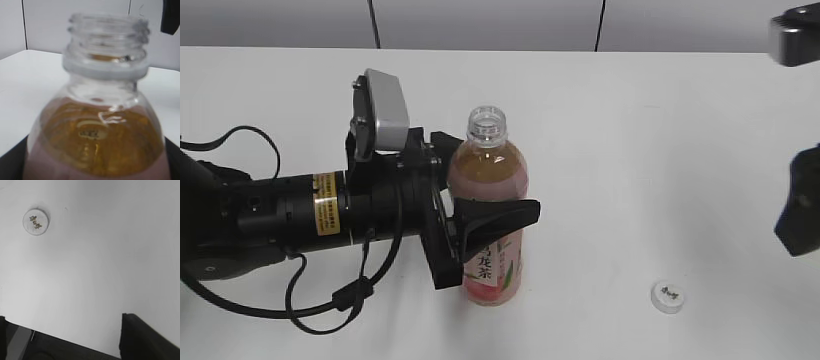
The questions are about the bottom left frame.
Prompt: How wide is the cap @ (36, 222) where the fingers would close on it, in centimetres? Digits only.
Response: 2.9

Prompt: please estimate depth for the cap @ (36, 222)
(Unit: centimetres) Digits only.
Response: 26.1

